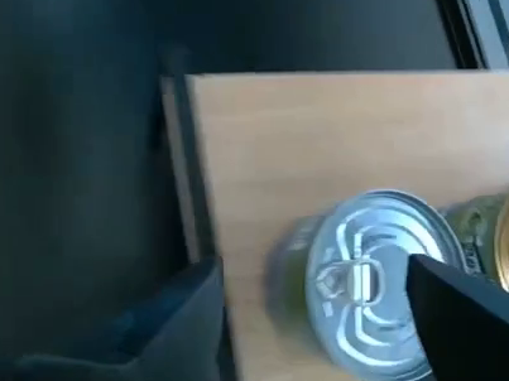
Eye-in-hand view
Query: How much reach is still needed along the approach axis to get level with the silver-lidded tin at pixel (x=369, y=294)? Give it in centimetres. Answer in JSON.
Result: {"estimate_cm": 8.7}
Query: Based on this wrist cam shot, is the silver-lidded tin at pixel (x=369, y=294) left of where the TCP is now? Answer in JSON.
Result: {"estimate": false}
